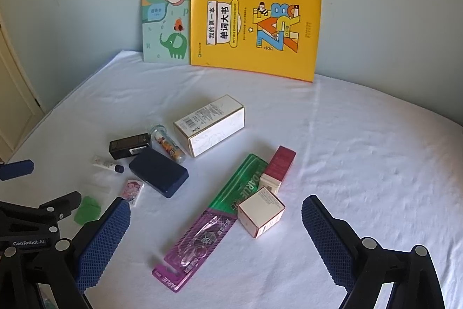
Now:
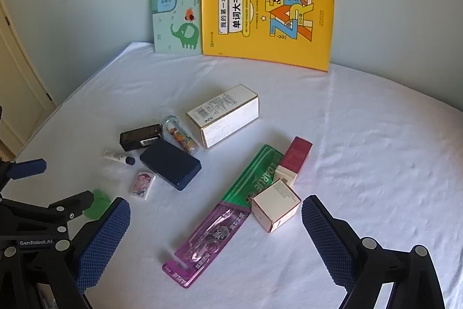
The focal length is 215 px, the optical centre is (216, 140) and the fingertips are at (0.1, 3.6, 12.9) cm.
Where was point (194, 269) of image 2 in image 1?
[184, 273]
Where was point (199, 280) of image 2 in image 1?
[189, 284]
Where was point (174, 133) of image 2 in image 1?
[162, 142]
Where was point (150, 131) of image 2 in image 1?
[139, 140]
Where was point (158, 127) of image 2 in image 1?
[146, 136]
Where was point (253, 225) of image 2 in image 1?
[240, 231]
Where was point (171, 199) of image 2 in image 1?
[160, 206]
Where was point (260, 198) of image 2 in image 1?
[246, 205]
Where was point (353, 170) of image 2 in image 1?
[337, 177]
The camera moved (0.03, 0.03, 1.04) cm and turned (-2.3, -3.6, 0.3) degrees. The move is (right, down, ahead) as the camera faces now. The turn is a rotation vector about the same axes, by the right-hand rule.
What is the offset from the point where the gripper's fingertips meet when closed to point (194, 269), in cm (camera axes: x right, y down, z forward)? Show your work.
In image 1: (184, 273)
Lens distortion: too large to triangulate
Depth ≈ 21.5 cm
Right of the camera ≈ -2.4 cm
Down from the camera ≈ 14.8 cm
From the fingertips = (right, down, depth) - fingertips = (-2.4, 14.8, 21.5) - (0.1, 3.6, 12.9) = (-2.5, 11.2, 8.6) cm
Between the fingers? no
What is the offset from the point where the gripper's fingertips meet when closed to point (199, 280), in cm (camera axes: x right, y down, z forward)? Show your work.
In image 1: (189, 284)
Lens distortion: too large to triangulate
Depth ≈ 21.0 cm
Right of the camera ≈ -1.9 cm
Down from the camera ≈ 16.1 cm
From the fingertips = (right, down, depth) - fingertips = (-1.9, 16.1, 21.0) - (0.1, 3.6, 12.9) = (-2.0, 12.5, 8.1) cm
Between the fingers? no
